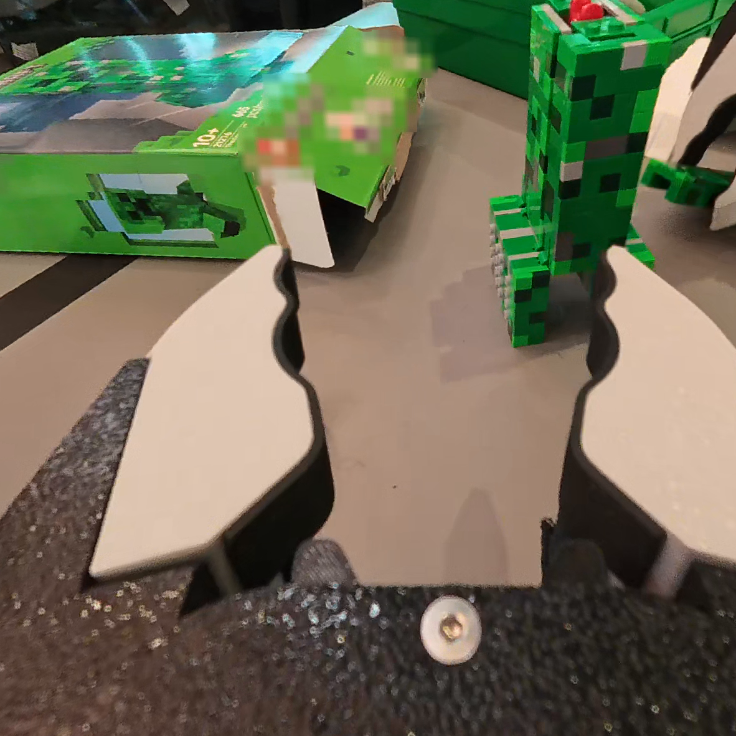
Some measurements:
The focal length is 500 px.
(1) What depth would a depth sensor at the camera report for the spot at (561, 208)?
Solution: 0.176 m
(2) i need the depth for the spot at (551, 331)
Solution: 0.250 m
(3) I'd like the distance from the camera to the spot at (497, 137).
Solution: 0.380 m
